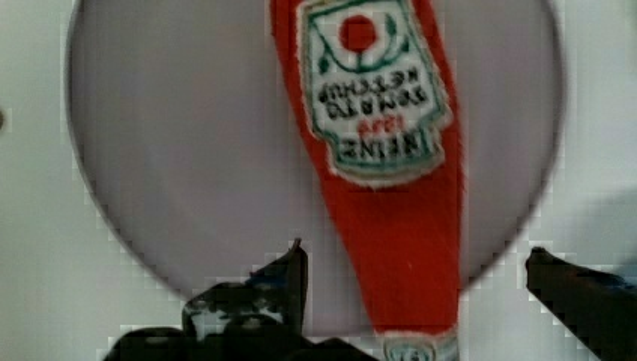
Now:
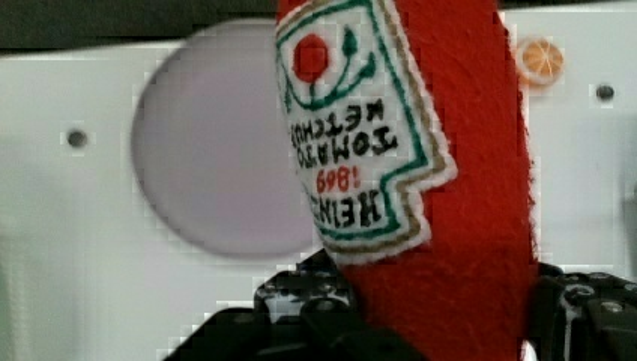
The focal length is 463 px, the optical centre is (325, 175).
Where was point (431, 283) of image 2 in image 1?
moved
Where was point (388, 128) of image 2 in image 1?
moved
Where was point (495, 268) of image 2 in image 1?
moved
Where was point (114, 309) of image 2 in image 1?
out of view
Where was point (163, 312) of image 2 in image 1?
out of view
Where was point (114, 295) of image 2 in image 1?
out of view
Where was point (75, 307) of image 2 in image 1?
out of view
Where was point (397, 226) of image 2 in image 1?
moved
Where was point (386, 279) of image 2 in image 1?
moved
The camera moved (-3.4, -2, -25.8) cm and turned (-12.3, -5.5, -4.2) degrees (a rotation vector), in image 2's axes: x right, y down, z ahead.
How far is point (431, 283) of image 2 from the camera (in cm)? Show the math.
Same point in image 1: it moved, so can't triangulate
Depth ≈ 11.9 cm
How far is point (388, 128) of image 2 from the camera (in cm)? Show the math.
Same point in image 1: it moved, so can't triangulate
Depth ≈ 11.6 cm
